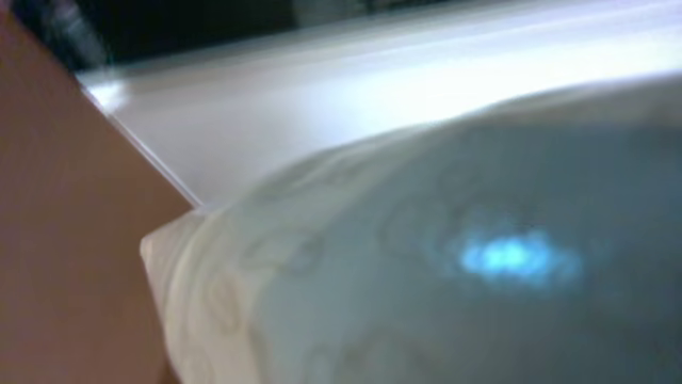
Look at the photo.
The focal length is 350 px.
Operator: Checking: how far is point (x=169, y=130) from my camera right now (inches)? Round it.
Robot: 23 in
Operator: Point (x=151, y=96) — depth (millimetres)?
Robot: 542 mm
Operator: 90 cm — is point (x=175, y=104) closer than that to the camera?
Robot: Yep
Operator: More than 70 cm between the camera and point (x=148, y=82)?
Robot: Nope
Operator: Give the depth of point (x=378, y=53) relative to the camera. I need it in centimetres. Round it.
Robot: 44 cm
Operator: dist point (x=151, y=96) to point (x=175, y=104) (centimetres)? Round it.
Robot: 4 cm
